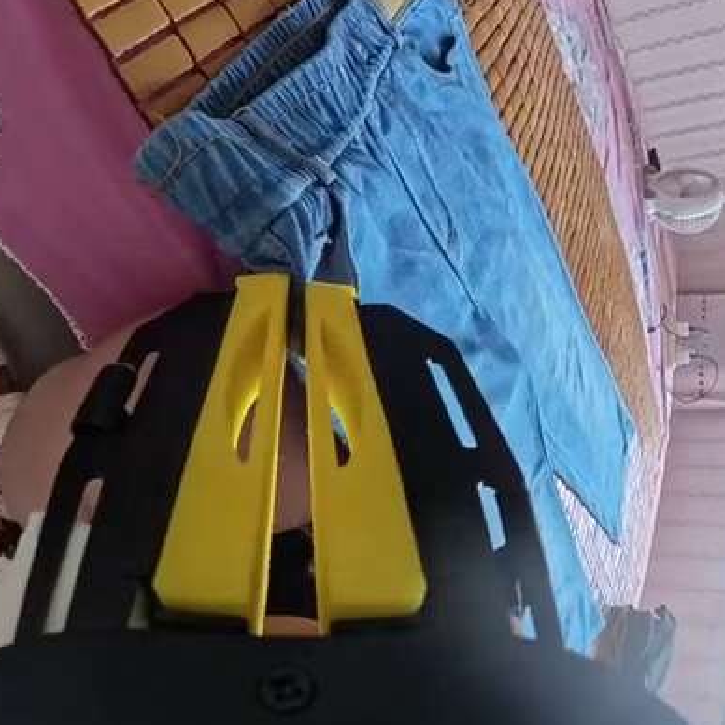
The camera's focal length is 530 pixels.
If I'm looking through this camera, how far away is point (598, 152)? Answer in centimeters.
It's about 102.4 cm away.
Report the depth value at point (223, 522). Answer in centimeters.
About 7.2 cm.
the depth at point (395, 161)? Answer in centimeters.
Point (395, 161) sits about 34.6 cm away.
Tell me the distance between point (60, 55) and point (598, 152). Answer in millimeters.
It's about 1104 mm.
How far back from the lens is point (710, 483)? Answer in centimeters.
Depth: 202.6 cm.
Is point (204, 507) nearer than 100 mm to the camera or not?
Yes.
